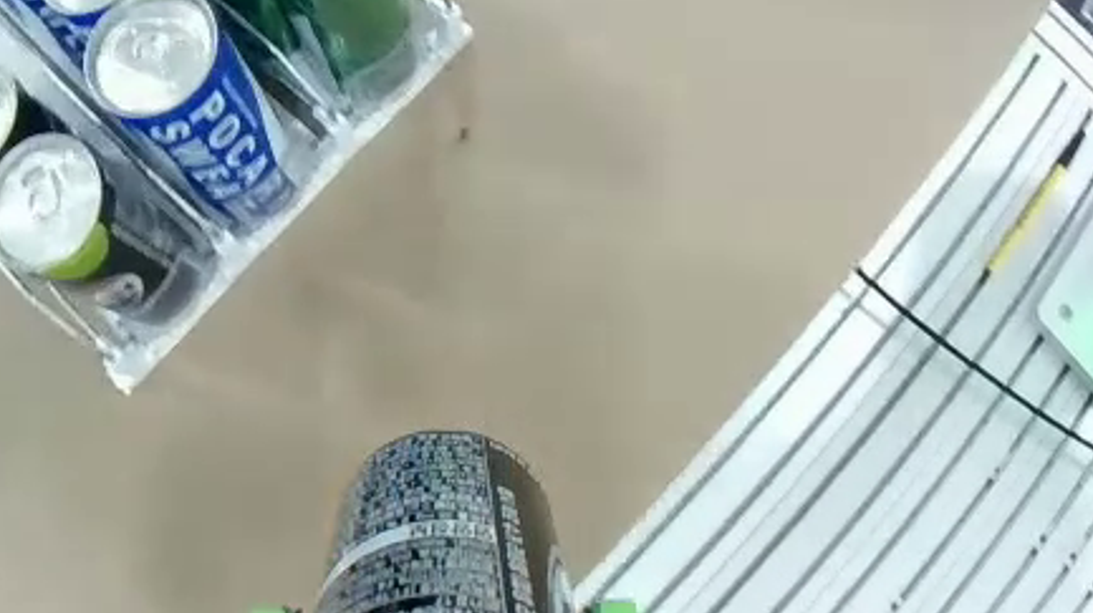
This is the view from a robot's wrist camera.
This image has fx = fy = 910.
The can near (167,71) has a width of 4.5 cm.
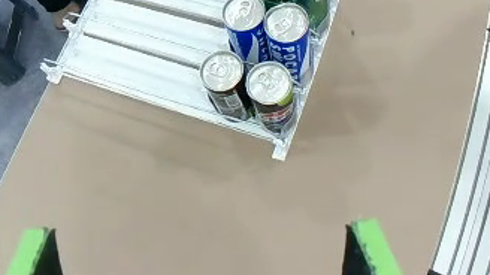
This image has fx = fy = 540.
The black can near (223,69) has a width of 4.2 cm.
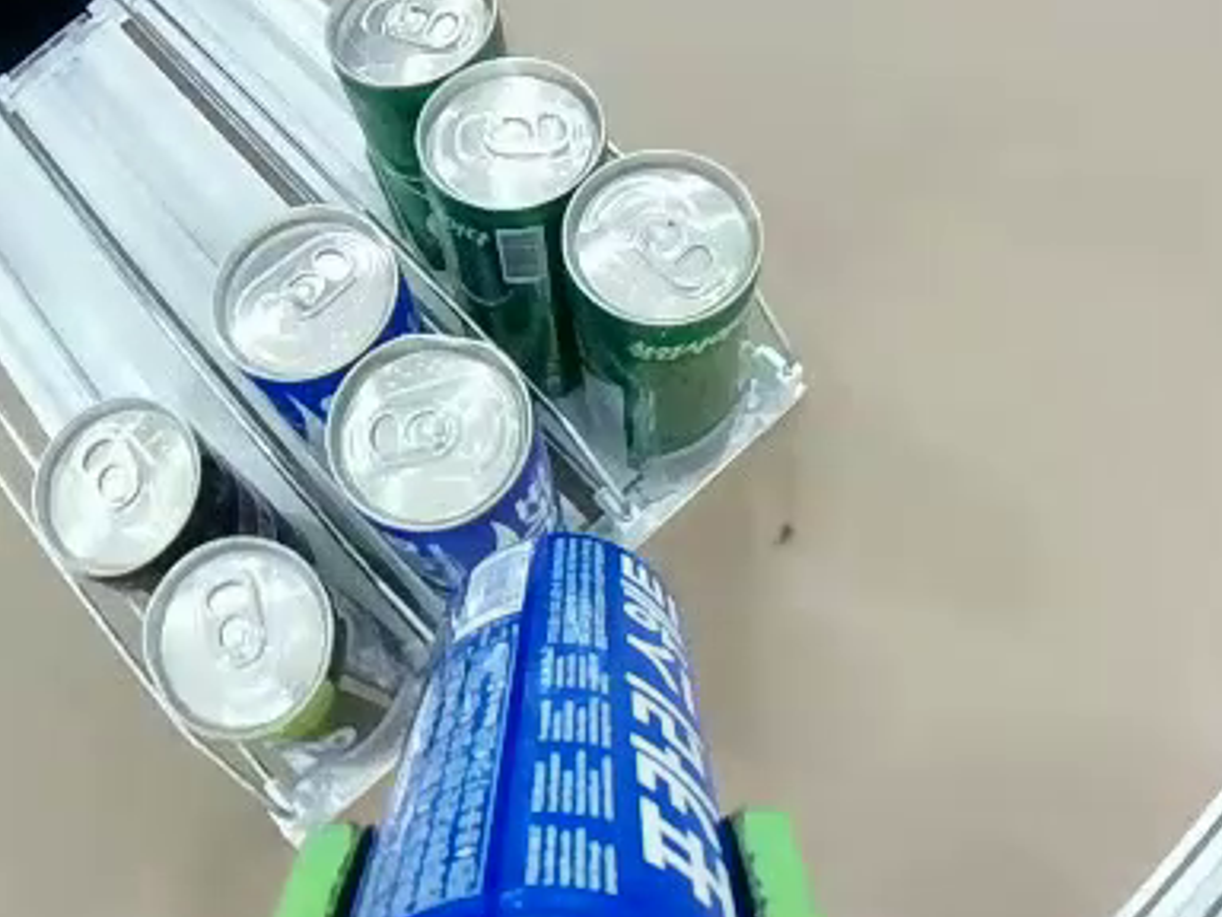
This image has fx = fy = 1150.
The Pepsi can near (310,291) has a width of 5.1 cm.
